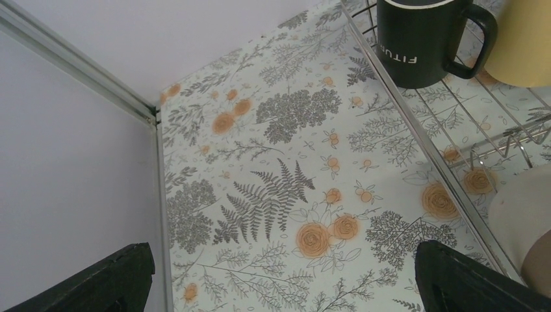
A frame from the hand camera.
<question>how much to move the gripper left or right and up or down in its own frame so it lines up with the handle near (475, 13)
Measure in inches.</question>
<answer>right: 6.6 and up: 3.2</answer>
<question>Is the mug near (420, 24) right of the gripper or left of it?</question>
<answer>right</answer>
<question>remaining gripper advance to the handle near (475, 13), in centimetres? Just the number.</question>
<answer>19.9</answer>
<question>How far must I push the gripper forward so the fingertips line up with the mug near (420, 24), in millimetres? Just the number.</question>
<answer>203</answer>
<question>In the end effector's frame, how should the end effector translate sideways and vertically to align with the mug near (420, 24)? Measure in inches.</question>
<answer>right: 4.8 and up: 2.8</answer>
